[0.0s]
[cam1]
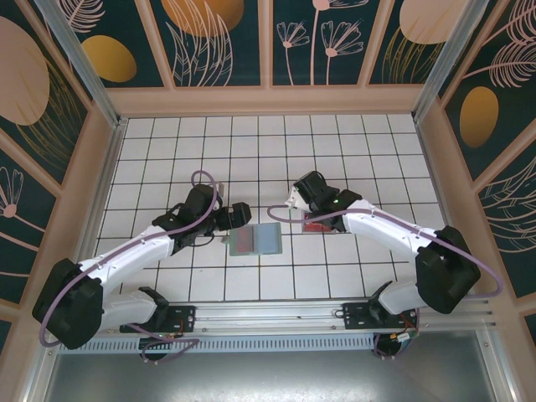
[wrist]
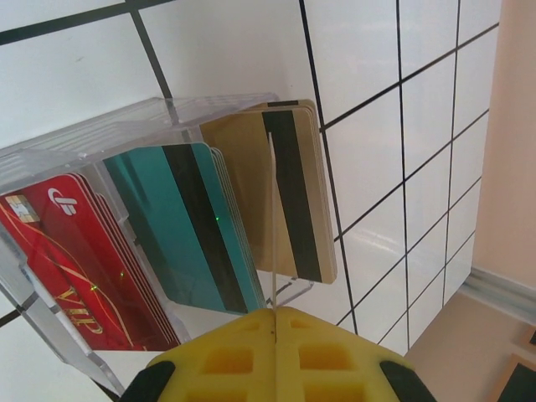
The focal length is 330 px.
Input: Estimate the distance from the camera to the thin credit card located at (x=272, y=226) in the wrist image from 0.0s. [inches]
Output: 5.9
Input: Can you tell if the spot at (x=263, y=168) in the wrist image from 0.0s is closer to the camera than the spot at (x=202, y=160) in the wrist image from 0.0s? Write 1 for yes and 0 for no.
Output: 0
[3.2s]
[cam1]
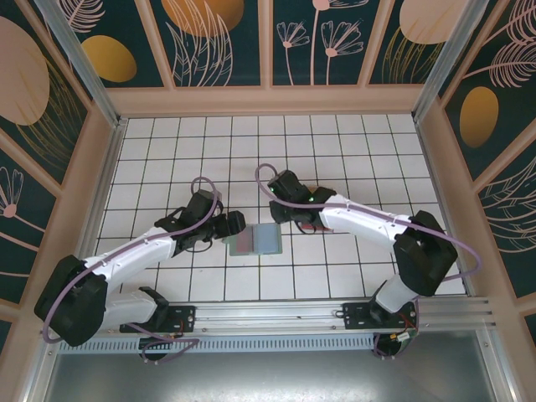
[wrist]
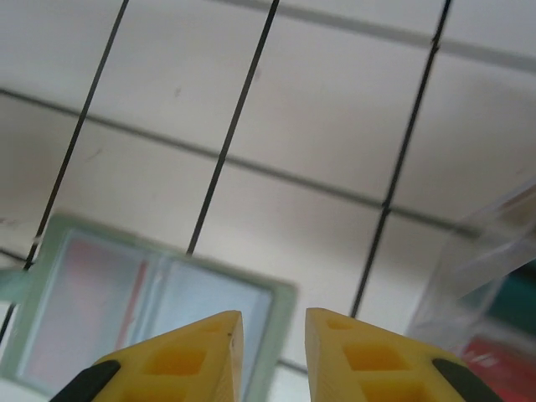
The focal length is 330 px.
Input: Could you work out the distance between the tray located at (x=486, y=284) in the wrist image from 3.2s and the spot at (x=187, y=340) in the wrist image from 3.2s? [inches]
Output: 5.0
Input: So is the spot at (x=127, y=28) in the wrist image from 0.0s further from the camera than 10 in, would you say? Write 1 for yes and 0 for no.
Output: 0
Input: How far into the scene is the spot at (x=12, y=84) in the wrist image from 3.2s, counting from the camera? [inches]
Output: 8.8
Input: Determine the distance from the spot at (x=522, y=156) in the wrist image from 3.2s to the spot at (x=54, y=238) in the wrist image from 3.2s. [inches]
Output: 11.0
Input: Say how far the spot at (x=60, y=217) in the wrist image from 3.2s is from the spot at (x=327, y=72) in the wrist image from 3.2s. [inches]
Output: 7.4
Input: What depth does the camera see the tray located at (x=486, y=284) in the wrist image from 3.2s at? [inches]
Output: 5.4
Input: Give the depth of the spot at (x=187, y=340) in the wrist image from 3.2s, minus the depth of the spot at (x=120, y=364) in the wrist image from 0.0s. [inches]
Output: -4.5
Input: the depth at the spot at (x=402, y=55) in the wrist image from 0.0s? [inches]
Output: 10.7
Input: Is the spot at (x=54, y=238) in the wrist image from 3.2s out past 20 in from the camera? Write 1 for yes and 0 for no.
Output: 0
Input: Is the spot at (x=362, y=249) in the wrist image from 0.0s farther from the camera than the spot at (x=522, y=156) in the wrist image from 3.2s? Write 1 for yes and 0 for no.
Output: 1
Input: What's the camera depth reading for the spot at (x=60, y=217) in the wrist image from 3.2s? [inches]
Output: 8.2
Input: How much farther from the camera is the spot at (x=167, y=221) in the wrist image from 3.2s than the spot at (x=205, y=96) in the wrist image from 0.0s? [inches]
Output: 1.1
